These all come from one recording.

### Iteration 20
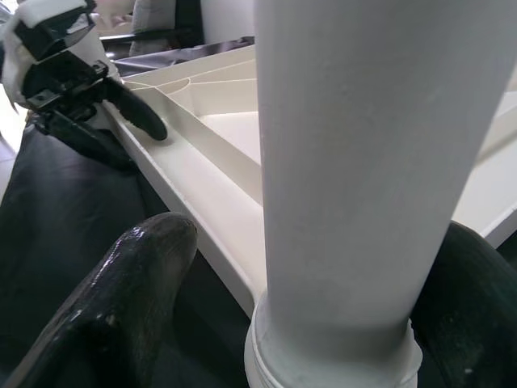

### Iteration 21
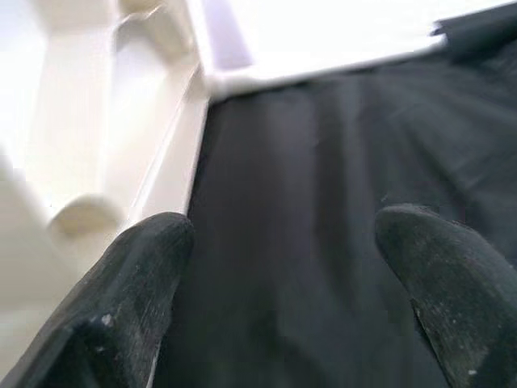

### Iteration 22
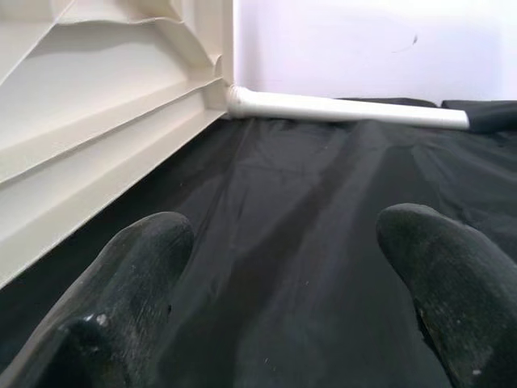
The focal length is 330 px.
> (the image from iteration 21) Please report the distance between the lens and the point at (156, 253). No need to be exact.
Around 7cm
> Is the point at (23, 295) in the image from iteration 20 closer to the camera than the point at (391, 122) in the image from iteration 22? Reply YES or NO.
YES
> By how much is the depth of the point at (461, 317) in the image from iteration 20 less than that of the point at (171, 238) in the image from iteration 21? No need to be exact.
2cm
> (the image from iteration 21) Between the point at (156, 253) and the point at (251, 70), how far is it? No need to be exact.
Around 53cm
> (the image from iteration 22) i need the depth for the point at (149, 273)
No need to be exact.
Around 7cm
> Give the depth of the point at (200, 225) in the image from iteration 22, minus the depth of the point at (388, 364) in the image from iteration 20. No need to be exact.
23cm
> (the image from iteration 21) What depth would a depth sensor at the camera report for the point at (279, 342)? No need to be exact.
Around 19cm
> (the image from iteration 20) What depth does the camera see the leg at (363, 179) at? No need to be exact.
Around 5cm
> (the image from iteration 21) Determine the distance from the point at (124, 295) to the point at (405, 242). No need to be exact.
Around 7cm
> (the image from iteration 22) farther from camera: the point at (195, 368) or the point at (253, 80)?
The point at (253, 80)
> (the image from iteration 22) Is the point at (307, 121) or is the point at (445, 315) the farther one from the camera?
The point at (307, 121)
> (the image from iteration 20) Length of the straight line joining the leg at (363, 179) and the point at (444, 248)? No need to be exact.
Around 3cm
